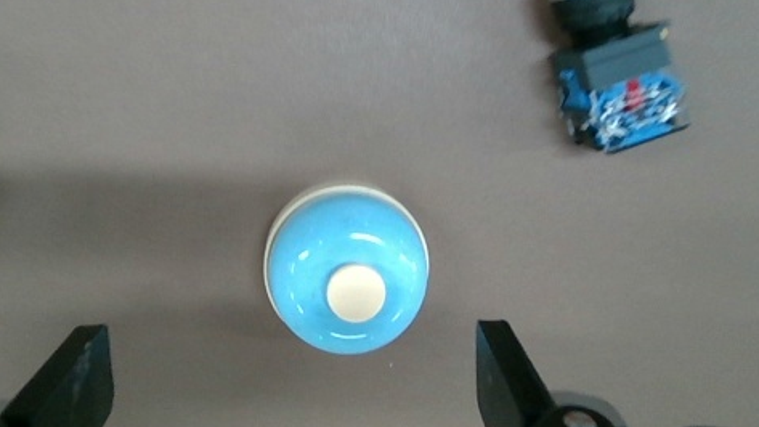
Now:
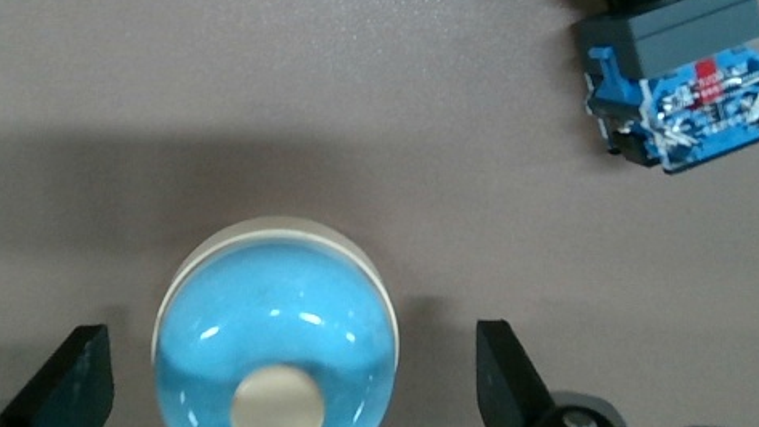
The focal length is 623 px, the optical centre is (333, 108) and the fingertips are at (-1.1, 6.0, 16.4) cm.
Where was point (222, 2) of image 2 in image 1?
[314, 34]
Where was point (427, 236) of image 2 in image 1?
[448, 197]
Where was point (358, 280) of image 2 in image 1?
[402, 219]
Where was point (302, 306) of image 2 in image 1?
[369, 231]
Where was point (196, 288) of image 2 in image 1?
[295, 224]
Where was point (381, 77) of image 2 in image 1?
[419, 88]
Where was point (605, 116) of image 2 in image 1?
[572, 117]
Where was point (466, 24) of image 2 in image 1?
[477, 53]
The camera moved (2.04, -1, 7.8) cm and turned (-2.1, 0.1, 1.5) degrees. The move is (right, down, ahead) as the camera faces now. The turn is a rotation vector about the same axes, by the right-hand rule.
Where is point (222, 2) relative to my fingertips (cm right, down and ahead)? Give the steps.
In image 1: (314, 34)
Lens distortion: small
With the camera's turn undone = (314, 34) rotated by (2.1, -0.1, -1.5) degrees = (311, 11)
Disparity in x = 311 - 222 = 89 px
Pixels from centre = 311 - 333 = -22 px
Depth = (focal length · move right - pixels from centre · move ahead) / disparity = (623 · 2.04 - (-22) · 7.8) / 89 = (1270.92 - (-171.6)) / 89 = 1442.52 / 89 = 16.2 cm
Right of the camera = (x - centre x) · depth / focal length = (222 - 333) · 16.2 / 623 = -2.9 cm
Down from the camera = (y - centre y) · depth / focal length = (2 - 108) · 16.2 / 623 = -2.8 cm
From the fingertips = (right, down, depth) - fingertips = (-2.9, -2.8, 16.2) - (-1.1, 6.0, 16.4) = (-1.8, -8.8, -0.2) cm
Would the fingertips close on that exact spot? no
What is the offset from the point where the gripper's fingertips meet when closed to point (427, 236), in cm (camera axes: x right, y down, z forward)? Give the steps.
In image 1: (448, 197)
Lens distortion: small
With the camera's turn undone = (448, 197) rotated by (2.1, -0.1, -1.5) degrees = (448, 171)
Disparity in y = 171 - 236 = -65 px
Pixels from centre = 171 - 108 = 63 px
Depth = (focal length · move down - pixels from centre · move ahead) / disparity = (623 · (-1) - 63 · 7.8) / (-65) = (-623 - 491.4) / (-65) = -1114.4 / (-65) = 17.1 cm
Right of the camera = (x - centre x) · depth / focal length = (427 - 333) · 17.1 / 623 = 2.6 cm
Down from the camera = (y - centre y) · depth / focal length = (236 - 108) · 17.1 / 623 = 3.5 cm
From the fingertips = (right, down, depth) - fingertips = (2.6, 3.5, 17.1) - (-1.1, 6.0, 16.4) = (3.7, -2.5, 0.7) cm
Would the fingertips close on that exact spot? no
